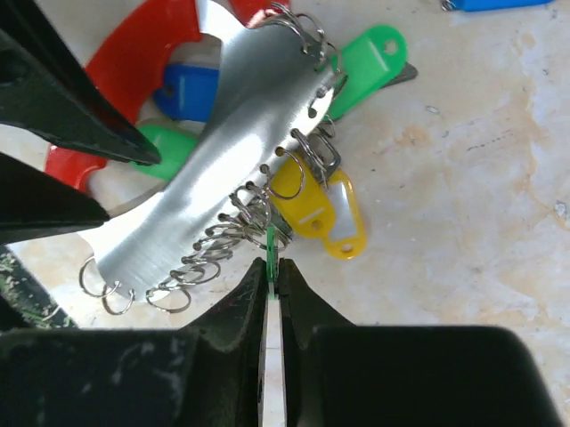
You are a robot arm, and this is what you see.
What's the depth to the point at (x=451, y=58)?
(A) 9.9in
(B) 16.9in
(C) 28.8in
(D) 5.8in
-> D
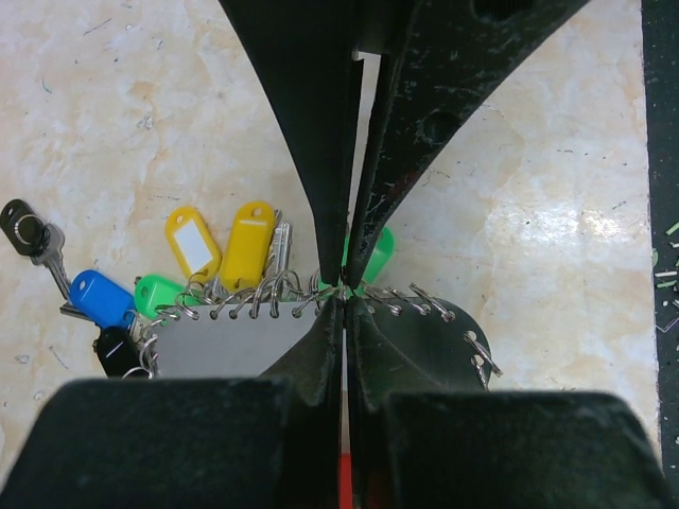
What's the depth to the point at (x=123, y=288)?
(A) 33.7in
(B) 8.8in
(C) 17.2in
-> B
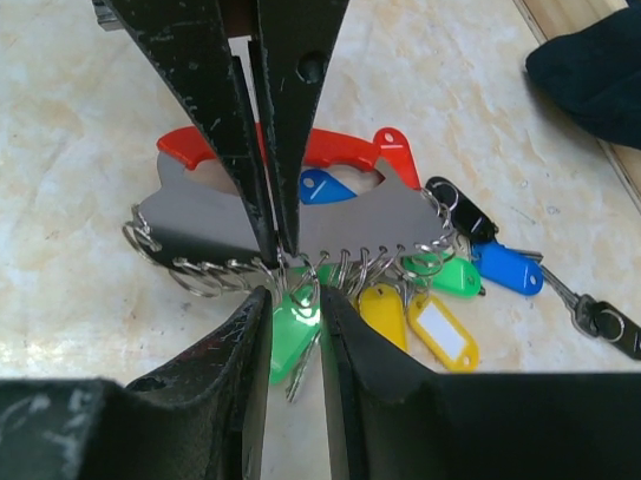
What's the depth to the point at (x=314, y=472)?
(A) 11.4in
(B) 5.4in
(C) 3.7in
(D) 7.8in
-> D
